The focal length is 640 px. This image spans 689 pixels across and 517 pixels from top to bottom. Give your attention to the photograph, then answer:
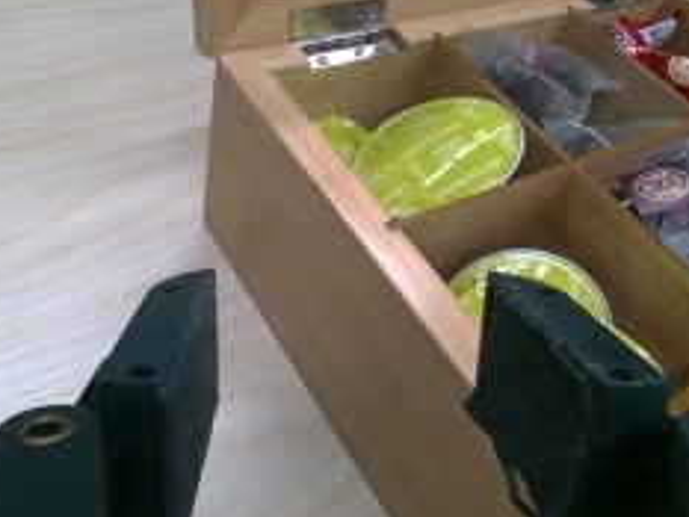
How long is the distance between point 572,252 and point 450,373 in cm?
8.1

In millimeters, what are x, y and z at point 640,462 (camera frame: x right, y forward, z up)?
(34, 75, -24)

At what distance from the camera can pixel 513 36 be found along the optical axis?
0.812 ft

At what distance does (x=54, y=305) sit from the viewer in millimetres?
211

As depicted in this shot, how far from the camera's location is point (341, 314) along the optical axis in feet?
0.585

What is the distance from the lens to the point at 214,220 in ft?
0.783

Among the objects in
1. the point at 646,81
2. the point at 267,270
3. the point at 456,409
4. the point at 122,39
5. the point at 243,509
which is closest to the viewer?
the point at 456,409

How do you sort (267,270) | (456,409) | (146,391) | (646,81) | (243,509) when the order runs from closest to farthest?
(146,391)
(456,409)
(243,509)
(267,270)
(646,81)

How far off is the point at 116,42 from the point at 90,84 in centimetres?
3.6

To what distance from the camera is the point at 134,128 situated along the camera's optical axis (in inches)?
10.87

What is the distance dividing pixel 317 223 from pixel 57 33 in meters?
0.214

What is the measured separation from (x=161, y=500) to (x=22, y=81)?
0.265 meters

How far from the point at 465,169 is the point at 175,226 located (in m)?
0.115

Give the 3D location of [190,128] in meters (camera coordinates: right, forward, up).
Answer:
(-0.069, 0.284, 0.058)

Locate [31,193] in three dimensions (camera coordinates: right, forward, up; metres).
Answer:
(-0.121, 0.240, 0.025)

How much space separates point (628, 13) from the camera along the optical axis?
0.281 meters

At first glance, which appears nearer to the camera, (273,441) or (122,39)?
(273,441)

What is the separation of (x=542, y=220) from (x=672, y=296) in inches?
1.68

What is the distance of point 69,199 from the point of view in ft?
0.794

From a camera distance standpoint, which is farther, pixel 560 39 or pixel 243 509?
pixel 560 39

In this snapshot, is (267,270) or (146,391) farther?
(267,270)

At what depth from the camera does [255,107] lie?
0.185 m

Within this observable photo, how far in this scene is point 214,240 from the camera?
245 millimetres
